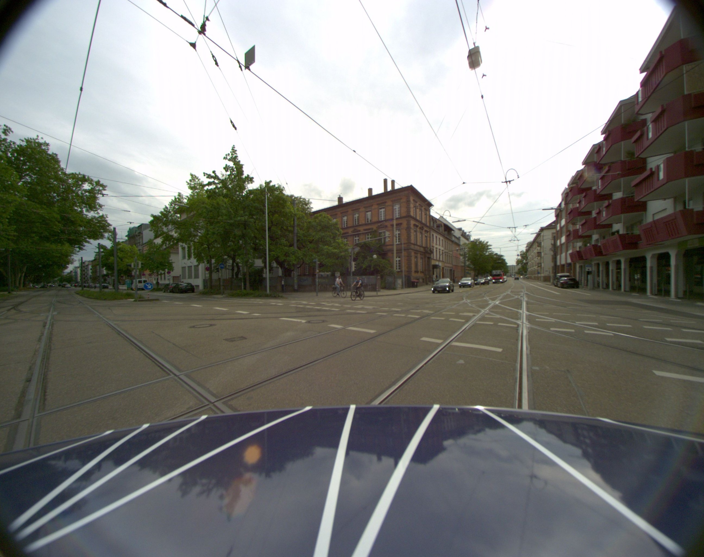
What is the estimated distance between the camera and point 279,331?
25.6ft

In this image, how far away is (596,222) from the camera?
81.8 feet

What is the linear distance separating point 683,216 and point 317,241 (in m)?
25.2

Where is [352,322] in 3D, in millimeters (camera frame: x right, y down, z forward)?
(-15, 1428, 8583)

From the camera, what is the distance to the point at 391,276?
32.2 m

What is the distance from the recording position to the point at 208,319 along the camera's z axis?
34.4 feet

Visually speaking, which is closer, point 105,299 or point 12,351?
point 12,351

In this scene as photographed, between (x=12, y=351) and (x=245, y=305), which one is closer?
(x=12, y=351)

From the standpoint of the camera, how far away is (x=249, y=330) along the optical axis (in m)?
8.19

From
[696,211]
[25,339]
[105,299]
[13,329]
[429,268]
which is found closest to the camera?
[25,339]

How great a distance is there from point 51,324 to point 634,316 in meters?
22.7

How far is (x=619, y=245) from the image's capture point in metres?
19.2

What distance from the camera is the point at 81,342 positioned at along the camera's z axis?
6899 millimetres

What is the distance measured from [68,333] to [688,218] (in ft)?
85.9

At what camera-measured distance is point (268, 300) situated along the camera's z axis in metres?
20.1

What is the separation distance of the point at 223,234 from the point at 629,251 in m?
35.1

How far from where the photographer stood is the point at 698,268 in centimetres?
1886

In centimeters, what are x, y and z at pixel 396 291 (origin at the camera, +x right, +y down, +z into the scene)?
(453, 110, 2622)

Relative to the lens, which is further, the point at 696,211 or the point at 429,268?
the point at 429,268

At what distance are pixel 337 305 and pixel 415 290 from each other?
56.0 ft

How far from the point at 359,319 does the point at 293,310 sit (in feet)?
16.8

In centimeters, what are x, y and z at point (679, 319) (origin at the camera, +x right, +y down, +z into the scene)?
(1124, 130, 853)

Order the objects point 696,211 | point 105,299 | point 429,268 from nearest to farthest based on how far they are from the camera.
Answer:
1. point 696,211
2. point 105,299
3. point 429,268
